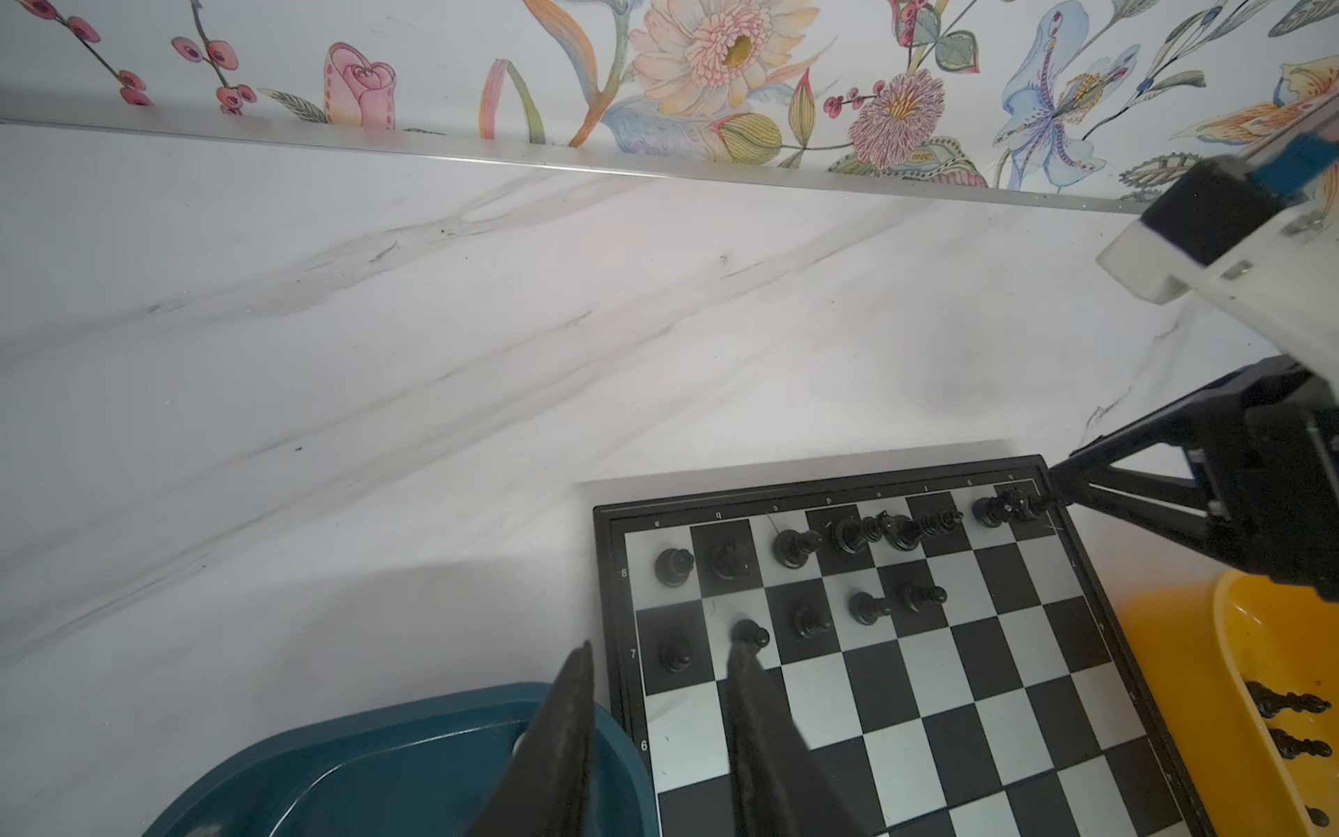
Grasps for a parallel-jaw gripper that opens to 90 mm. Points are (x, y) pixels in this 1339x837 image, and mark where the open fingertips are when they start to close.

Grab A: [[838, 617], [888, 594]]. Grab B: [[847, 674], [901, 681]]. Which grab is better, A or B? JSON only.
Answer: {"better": "A", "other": "misses"}

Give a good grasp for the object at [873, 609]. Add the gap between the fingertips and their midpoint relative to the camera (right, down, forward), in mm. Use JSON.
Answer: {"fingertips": [[835, 615], [894, 601]], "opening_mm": 39, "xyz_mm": [111, 103, 257]}

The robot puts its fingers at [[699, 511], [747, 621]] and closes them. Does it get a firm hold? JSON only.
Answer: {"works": true}

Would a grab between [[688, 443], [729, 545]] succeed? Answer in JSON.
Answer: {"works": false, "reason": "finger_hits_object"}

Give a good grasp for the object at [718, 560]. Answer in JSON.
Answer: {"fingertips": [[720, 522], [727, 609]]}

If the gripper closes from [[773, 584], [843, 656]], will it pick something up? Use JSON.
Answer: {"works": true}

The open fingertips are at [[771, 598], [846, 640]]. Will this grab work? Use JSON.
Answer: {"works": true}

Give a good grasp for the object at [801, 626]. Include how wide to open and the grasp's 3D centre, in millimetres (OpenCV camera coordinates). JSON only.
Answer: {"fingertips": [[788, 593], [831, 647]], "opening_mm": 32, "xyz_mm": [77, 105, 248]}

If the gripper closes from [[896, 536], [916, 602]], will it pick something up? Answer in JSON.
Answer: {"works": false, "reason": "misses"}

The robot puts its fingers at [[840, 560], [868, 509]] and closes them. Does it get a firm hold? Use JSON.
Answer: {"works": true}

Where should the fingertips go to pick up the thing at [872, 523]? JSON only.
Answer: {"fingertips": [[838, 502], [864, 567]]}

